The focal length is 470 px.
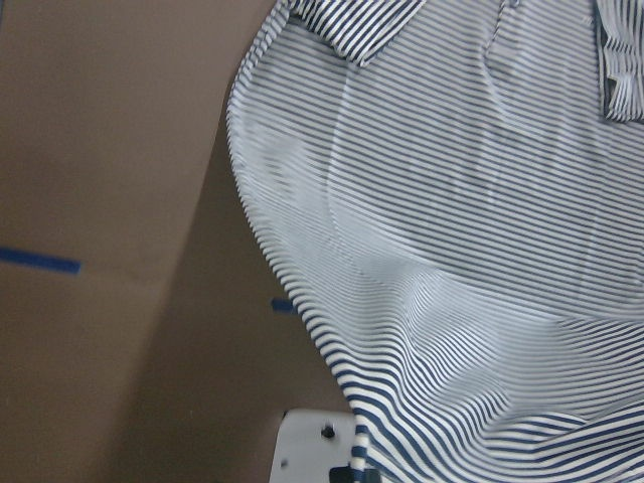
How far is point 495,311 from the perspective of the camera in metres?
0.42

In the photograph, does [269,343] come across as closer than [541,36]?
Yes

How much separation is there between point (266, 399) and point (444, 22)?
0.36 metres

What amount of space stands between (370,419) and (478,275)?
274 millimetres

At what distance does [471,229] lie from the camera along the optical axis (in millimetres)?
422

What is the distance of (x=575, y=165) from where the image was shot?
446mm

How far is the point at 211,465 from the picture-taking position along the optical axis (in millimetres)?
373

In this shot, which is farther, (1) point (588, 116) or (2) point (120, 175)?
(1) point (588, 116)

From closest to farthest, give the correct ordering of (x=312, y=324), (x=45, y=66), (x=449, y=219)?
(x=312, y=324), (x=45, y=66), (x=449, y=219)

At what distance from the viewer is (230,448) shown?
376mm

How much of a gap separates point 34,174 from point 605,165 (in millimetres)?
499

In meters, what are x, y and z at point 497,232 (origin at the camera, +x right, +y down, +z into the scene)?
(0.160, -0.010, 0.428)

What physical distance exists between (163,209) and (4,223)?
110 mm

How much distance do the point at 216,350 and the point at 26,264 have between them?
153 millimetres

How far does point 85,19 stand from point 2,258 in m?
0.18

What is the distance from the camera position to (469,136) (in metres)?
0.42

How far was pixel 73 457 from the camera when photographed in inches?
13.74

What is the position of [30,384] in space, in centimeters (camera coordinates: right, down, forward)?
(-21.4, 10.3, 34.2)

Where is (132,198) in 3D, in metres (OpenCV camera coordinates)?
(-0.145, -0.035, 0.356)

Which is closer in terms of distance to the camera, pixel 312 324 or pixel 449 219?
pixel 312 324

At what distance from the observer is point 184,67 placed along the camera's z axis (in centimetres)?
36.2

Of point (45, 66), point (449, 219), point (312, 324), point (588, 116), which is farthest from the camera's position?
point (588, 116)

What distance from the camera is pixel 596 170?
45.2 centimetres
